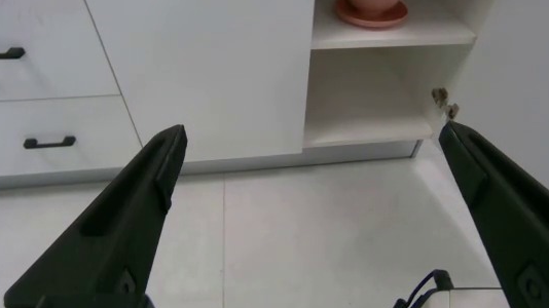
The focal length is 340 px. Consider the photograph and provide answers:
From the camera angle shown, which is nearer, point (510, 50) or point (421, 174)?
point (510, 50)

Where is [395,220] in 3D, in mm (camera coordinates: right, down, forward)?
(311, 172, 840)

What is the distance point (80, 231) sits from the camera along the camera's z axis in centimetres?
8.0

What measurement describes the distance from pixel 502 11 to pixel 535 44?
0.348 feet

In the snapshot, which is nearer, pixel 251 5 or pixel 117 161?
pixel 251 5

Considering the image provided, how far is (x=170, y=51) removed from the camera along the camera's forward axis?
2.065 feet

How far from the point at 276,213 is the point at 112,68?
1.601 ft

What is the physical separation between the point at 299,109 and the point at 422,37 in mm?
304

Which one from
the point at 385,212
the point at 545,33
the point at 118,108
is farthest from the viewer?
the point at 385,212

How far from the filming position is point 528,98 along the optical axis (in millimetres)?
594

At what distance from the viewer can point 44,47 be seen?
1.991 feet

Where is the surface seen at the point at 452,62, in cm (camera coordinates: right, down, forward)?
(43.3, -22.3, 78.5)

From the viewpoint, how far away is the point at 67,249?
0.245 ft

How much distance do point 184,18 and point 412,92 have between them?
2.246 ft

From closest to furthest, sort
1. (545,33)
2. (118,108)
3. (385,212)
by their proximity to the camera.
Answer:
(545,33), (118,108), (385,212)

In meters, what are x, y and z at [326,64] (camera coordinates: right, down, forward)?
(0.167, -0.286, 1.064)

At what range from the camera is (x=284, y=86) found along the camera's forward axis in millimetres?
715

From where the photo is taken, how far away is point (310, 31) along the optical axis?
2.081ft

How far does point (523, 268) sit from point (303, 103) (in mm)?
688

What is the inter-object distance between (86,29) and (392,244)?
0.78 m

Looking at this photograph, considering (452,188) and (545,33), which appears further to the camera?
(452,188)

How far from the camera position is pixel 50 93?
26.41 inches

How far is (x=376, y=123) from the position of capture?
0.90 metres
